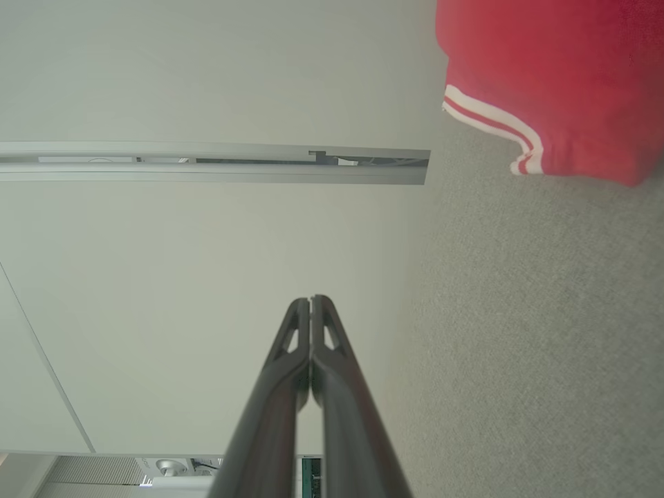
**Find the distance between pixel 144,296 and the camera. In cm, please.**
84.3

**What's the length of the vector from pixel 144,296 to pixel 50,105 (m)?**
0.459

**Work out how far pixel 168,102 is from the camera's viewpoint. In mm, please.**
665

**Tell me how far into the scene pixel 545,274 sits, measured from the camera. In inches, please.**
8.0

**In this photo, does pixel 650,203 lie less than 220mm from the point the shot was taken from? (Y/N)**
Y

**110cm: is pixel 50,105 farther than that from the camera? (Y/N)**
N

